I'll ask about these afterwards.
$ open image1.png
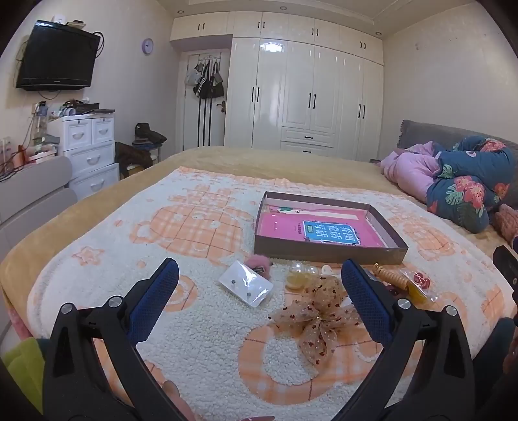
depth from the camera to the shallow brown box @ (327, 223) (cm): 46
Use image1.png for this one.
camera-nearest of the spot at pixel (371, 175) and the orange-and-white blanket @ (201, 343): orange-and-white blanket @ (201, 343)
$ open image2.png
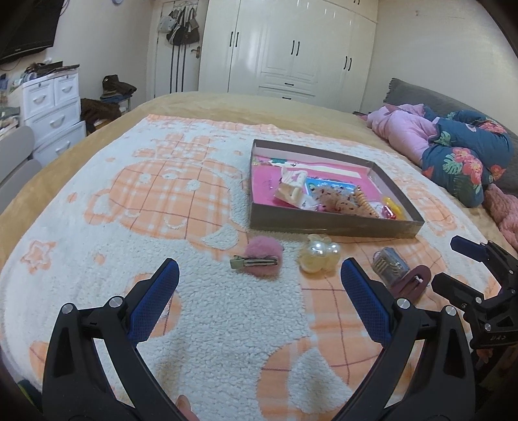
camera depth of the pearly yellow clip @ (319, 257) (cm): 19
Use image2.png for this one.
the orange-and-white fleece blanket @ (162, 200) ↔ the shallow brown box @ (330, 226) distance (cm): 23
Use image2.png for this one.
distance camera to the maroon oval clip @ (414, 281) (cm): 18
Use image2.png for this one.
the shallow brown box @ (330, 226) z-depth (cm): 25
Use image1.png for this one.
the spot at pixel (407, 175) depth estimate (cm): 84
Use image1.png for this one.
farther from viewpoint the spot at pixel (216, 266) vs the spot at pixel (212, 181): spot at pixel (212, 181)
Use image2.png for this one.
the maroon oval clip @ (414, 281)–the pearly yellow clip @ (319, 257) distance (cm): 14
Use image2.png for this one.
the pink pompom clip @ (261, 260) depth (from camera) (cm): 18
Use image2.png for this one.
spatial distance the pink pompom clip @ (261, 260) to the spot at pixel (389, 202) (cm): 28
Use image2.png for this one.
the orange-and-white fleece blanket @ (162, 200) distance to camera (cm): 26
